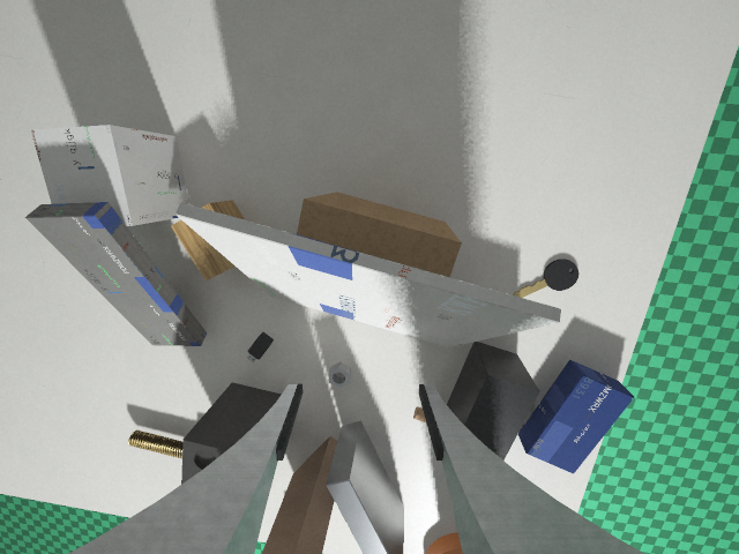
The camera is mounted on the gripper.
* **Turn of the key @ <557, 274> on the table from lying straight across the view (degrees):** 39
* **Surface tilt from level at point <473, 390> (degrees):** 89
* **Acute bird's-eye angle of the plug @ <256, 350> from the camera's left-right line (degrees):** 52
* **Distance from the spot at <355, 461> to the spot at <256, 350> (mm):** 133
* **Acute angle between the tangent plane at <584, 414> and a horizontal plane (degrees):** 0
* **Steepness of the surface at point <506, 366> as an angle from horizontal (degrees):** 90
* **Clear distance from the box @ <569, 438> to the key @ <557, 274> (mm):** 65
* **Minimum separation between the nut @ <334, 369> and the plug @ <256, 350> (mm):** 60
